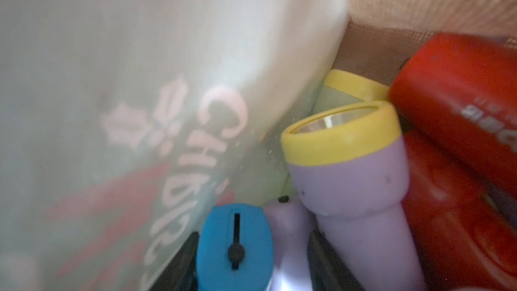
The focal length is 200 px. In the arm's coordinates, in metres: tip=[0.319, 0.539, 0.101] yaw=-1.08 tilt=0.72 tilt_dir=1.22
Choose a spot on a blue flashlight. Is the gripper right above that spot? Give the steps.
Blue flashlight: pixel (233, 245)
Spot straight below the gripper: (256, 243)
Gap right in the image ≈ 0.000 m
Gap up in the image ≈ 0.007 m
Image right, in the arm's axes = (cos(yaw), sin(yaw)) = (cos(-1.08), sin(-1.08)) = (0.471, -0.882)
Image up, in the arm's axes = (-sin(yaw), cos(yaw)) = (0.882, 0.471)
Move = gap right × image right + gap up × image up = 0.000 × (0.471, -0.882) + 0.007 × (0.882, 0.471) = (0.006, 0.003) m
Target = tip + move = (0.319, 0.539) + (0.006, 0.003) = (0.325, 0.542) m
Distance to move = √(0.006² + 0.003²) = 0.007 m
Lined up (within 0.02 m)? 0.007 < 0.02, so yes
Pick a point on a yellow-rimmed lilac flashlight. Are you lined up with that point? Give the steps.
Yellow-rimmed lilac flashlight: pixel (351, 178)
Spot straight below the gripper: (256, 243)
Gap right in the image ≈ 0.041 m
Gap up in the image ≈ 0.032 m
Image right, in the arm's axes = (cos(yaw), sin(yaw)) = (cos(-1.08), sin(-1.08)) = (0.471, -0.882)
Image up, in the arm's axes = (-sin(yaw), cos(yaw)) = (0.882, 0.471)
Move = gap right × image right + gap up × image up = 0.041 × (0.471, -0.882) + 0.032 × (0.882, 0.471) = (0.048, -0.021) m
Target = tip + move = (0.319, 0.539) + (0.048, -0.021) = (0.367, 0.518) m
Distance to move = √(0.048² + (-0.021)²) = 0.052 m
Lined up (within 0.02 m)? 0.052 ≥ 0.02, so no
